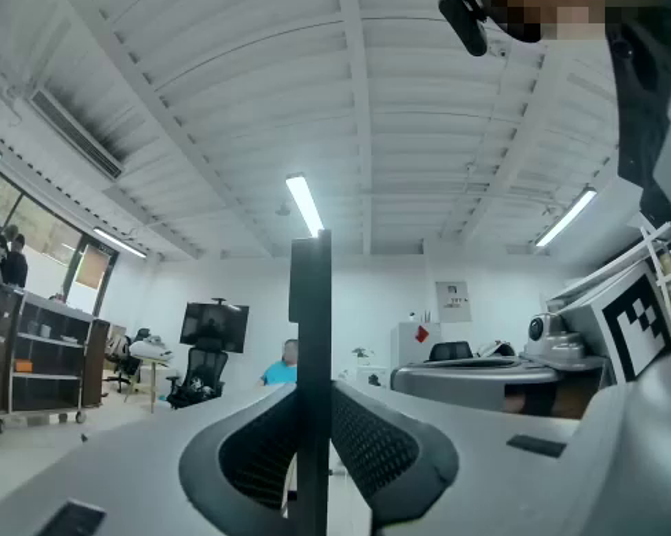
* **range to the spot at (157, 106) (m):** 1.20
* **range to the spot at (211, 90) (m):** 1.21
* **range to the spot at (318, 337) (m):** 0.10
